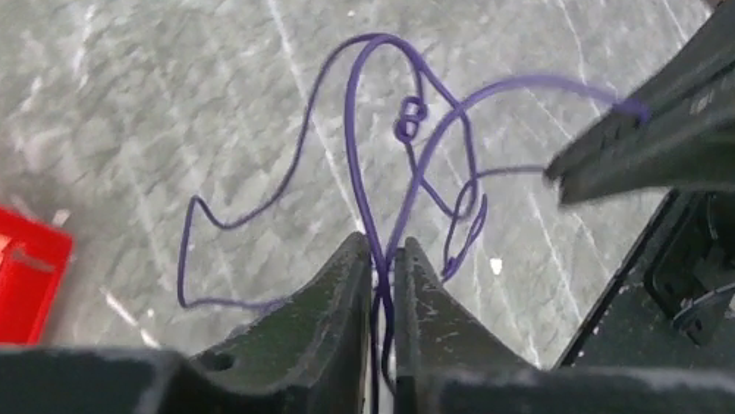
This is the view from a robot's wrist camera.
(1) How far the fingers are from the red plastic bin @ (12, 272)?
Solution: Approximately 17.6 cm
